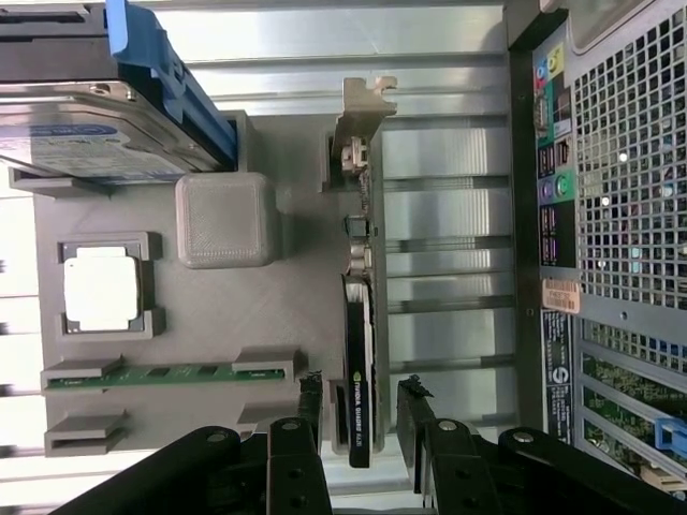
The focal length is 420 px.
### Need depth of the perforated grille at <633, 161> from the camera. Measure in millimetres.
I'd say 177 millimetres.

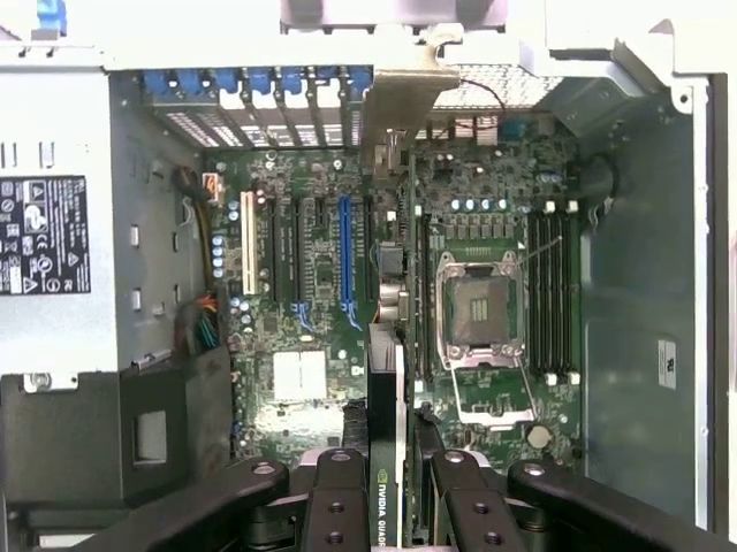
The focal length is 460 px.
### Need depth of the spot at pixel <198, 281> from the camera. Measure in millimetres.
I'd say 374 millimetres.

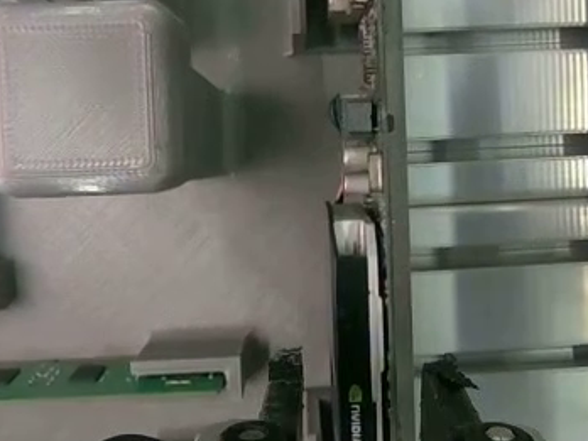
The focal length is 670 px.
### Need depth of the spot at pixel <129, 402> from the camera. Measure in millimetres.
I'd say 244 millimetres.

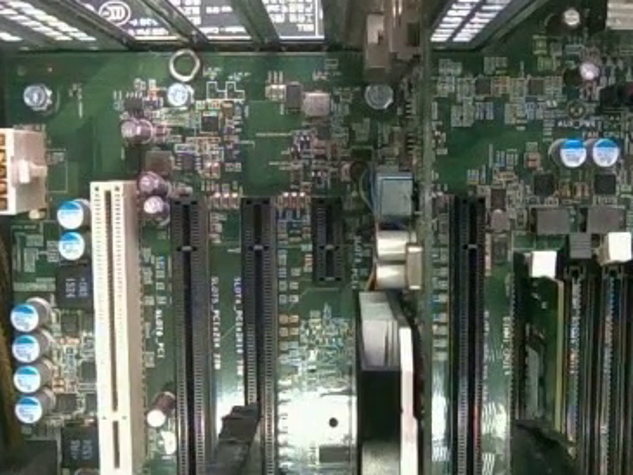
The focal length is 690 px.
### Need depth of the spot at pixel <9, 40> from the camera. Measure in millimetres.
I'd say 187 millimetres.

